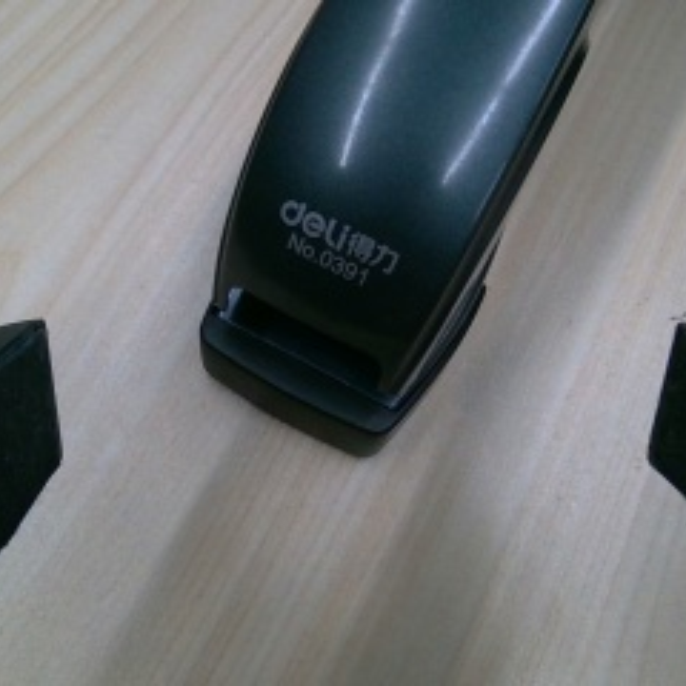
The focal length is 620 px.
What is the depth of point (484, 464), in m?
0.136
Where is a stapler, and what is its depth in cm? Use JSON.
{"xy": [393, 187], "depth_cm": 9.7}
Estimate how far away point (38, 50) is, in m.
0.176
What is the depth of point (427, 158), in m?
0.097
